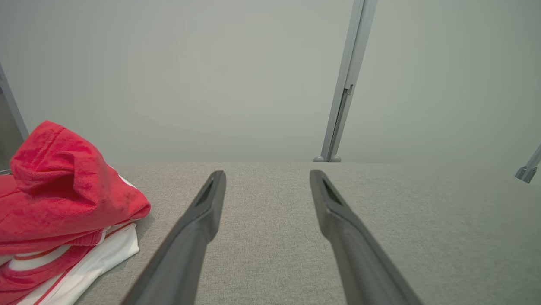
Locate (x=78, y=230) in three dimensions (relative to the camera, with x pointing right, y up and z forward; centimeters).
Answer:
(-17.2, -6.9, 18.1)

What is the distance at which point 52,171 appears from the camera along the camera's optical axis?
0.568 feet

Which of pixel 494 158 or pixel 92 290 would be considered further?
pixel 494 158

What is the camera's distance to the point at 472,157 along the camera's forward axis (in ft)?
2.881

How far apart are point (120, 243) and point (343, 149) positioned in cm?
74.1

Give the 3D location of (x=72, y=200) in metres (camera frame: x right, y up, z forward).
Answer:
(-0.172, -0.042, 0.178)

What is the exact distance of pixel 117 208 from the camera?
206 millimetres

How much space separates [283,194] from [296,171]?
0.295ft

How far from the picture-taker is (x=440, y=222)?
0.310 m

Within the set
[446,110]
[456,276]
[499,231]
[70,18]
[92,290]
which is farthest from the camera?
[446,110]

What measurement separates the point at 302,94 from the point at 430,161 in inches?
24.21

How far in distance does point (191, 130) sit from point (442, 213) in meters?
0.671

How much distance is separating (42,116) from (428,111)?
4.182 ft

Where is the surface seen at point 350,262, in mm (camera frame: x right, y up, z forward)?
(24, -33, 62)

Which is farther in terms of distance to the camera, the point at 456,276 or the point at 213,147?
the point at 213,147

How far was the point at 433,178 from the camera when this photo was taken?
45.2 centimetres

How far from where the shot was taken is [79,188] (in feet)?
0.581

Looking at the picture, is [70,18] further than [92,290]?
Yes

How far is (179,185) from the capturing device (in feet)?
1.182

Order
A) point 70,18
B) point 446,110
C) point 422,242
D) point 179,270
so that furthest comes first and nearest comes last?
point 446,110 > point 70,18 > point 422,242 > point 179,270

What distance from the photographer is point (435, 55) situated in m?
0.678

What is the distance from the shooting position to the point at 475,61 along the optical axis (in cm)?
69.6

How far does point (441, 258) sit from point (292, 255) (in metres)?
0.190
